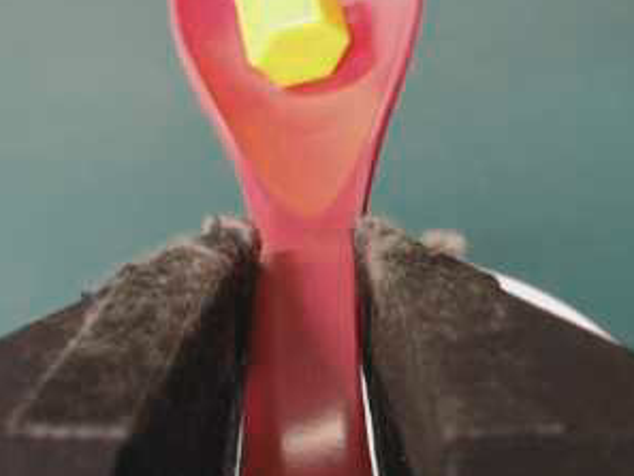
Prompt: How far is point (492, 188) from me, looking through this camera (mm)? Number only.
Response: 480

Prompt: Estimate depth: point (492, 86). Use mm. Number only.
Response: 510

Prompt: From the camera, how far is point (165, 41) (mm)? Number only.
Response: 544

Prompt: Point (75, 9) closer than 300 mm to the lens?
Response: No

